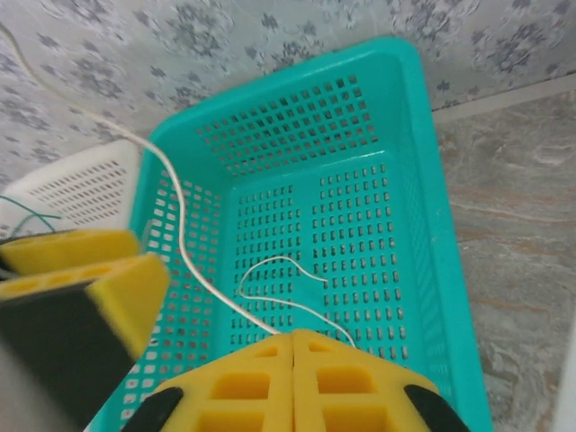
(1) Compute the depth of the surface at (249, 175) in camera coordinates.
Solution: That's 39.5 cm.
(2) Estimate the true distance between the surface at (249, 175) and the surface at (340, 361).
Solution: Best guess: 33.6 cm.
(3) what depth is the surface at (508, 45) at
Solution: Its depth is about 28.9 cm.
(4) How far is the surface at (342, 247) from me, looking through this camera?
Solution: 33.0 cm, roughly.
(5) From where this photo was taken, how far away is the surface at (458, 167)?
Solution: Looks like 31.0 cm.
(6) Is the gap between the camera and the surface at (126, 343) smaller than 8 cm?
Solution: No
